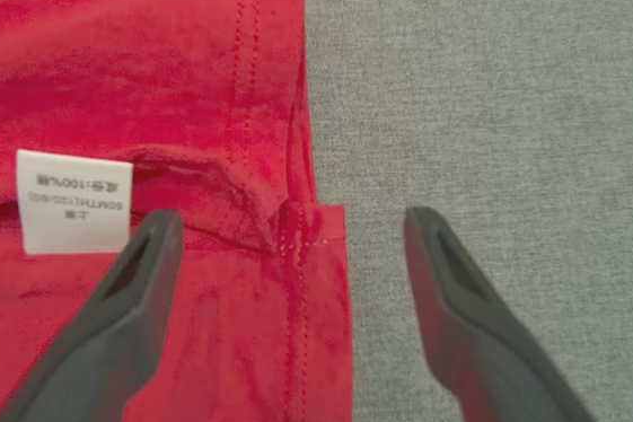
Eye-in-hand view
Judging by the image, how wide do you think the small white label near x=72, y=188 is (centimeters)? 2.6 centimeters
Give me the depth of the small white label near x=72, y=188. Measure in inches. 5.1 inches
